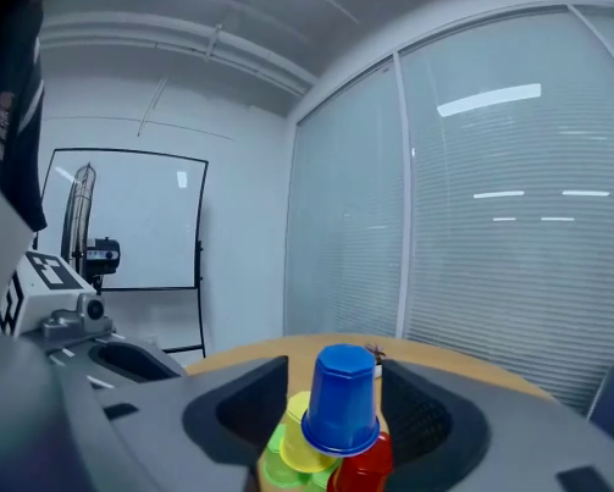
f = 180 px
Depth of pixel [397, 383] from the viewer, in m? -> 0.066m.
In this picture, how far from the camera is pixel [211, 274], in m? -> 1.418m.
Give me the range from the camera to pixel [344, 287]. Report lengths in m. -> 0.999m.
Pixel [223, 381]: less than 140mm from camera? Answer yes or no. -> Yes.
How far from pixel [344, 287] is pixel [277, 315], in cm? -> 83.6cm.
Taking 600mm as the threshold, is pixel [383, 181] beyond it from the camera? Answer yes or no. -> Yes.
